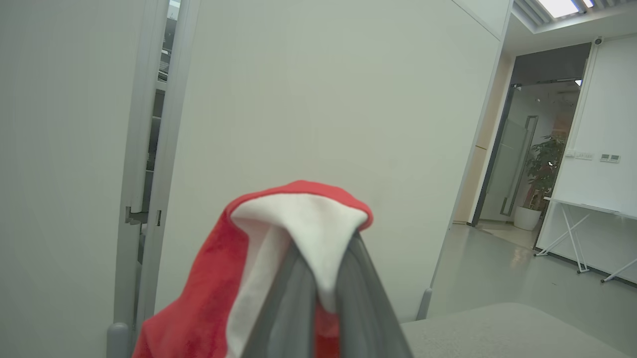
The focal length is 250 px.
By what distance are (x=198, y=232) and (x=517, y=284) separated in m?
2.413

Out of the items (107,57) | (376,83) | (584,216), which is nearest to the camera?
(107,57)

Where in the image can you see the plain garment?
(209, 279)

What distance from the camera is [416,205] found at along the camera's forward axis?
0.852 meters

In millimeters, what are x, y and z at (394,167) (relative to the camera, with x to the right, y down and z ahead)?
(244, -39, 771)

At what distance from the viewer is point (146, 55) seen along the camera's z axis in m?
0.449

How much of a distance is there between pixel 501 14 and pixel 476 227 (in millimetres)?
3271

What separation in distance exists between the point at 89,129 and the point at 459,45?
3.381 ft

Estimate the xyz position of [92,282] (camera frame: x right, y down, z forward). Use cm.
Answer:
(-45.8, 20.9, 47.9)

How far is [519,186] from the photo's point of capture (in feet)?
12.773

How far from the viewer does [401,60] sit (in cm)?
70.7

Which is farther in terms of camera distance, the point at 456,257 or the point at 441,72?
the point at 456,257

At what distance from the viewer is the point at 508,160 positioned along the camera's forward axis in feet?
12.155

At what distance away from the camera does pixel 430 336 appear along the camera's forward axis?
506 mm

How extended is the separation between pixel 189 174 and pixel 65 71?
27.0 cm

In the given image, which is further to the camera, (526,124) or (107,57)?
(526,124)

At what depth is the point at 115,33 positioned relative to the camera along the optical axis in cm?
42.2

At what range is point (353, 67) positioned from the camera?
642 mm
